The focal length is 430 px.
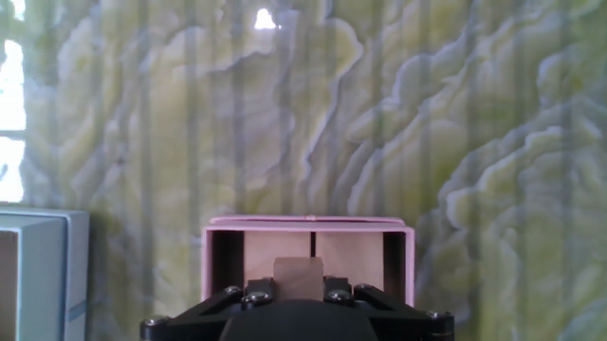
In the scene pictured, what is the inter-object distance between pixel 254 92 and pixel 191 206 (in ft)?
0.398

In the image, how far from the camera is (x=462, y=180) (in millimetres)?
397

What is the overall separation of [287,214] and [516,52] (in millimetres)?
257

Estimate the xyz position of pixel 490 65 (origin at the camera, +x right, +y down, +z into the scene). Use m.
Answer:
(0.169, -0.092, 0.394)

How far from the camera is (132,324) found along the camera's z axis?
0.403 metres

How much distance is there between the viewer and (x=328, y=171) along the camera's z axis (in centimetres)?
39.8

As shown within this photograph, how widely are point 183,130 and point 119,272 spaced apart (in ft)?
0.478

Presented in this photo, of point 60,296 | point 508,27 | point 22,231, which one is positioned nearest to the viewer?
point 22,231

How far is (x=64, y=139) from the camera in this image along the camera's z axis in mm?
399

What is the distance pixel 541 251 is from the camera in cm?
39.8

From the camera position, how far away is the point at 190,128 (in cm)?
39.8

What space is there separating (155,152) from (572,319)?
41.8 cm

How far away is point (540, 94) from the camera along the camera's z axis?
1.295ft

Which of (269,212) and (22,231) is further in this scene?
(269,212)

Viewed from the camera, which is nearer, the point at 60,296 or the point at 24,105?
the point at 60,296

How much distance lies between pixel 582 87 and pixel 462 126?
4.54 inches

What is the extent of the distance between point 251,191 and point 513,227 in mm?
245

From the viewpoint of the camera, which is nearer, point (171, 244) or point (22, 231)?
point (22, 231)

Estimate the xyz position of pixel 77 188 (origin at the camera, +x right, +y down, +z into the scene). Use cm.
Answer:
(-21.2, 2.0, 40.0)

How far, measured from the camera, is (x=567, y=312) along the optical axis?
39.9 cm

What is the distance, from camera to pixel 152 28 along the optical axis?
0.396m

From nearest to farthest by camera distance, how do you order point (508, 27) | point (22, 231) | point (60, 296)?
point (22, 231), point (60, 296), point (508, 27)

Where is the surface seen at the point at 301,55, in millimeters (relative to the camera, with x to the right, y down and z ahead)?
(-5, -103, 395)
